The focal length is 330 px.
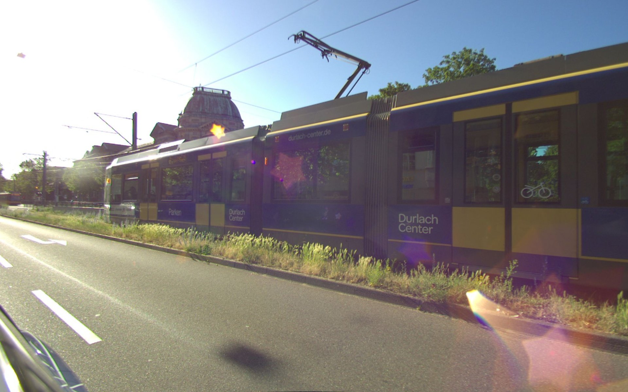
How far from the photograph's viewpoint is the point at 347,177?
654 cm

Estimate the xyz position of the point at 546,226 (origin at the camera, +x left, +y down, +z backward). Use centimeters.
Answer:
(-313, 41, -431)

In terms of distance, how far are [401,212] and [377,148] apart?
1.25 metres

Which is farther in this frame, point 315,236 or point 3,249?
point 3,249

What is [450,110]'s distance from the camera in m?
5.23

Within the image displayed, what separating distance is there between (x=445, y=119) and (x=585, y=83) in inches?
68.2

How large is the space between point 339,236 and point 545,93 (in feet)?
13.0

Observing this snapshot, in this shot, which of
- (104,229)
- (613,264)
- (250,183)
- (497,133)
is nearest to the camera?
(613,264)

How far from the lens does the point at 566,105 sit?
4.27 metres

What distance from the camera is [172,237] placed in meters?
9.58

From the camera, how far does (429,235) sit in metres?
5.35

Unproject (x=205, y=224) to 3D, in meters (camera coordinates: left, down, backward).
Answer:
(3.09, 0.87, -9.79)

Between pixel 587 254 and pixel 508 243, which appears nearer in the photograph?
pixel 587 254

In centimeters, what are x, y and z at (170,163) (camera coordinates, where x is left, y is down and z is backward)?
(489, -108, -1149)

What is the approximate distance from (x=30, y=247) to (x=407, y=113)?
11418 mm

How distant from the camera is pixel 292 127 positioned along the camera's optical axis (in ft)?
24.6

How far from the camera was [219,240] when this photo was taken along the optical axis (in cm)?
880

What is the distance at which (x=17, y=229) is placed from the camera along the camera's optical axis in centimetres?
1607

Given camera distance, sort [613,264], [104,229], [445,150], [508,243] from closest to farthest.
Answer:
[613,264], [508,243], [445,150], [104,229]

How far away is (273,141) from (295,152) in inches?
113

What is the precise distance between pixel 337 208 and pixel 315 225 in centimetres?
67

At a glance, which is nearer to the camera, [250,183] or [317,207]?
[317,207]

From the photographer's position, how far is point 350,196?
6.47 meters
